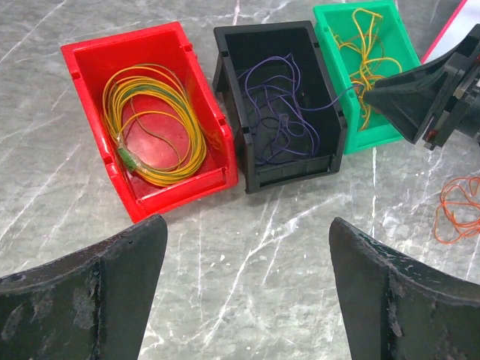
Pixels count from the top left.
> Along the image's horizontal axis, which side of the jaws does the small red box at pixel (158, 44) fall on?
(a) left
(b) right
a
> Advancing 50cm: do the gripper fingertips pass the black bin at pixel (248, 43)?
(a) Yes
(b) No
a
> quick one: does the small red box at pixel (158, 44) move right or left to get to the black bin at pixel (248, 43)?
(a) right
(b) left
a
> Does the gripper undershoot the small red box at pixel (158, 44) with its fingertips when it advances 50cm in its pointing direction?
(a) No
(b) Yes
a
